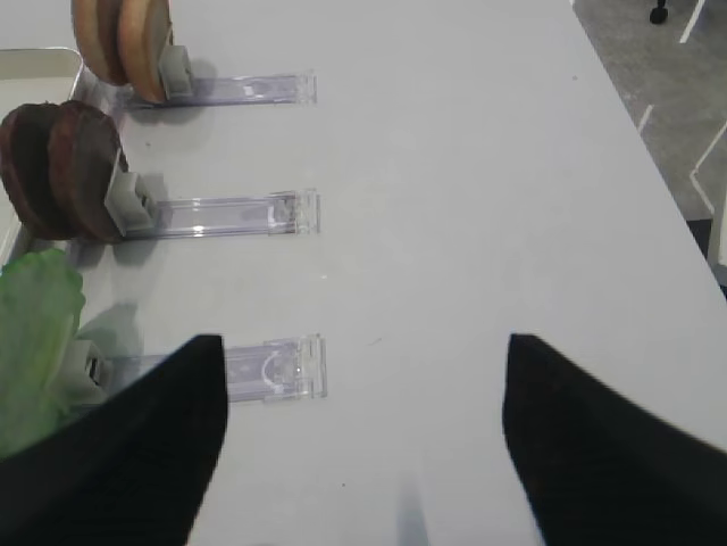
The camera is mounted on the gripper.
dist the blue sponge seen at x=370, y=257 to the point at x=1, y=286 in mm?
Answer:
There isn't a blue sponge in this view.
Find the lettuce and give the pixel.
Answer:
x=34, y=329
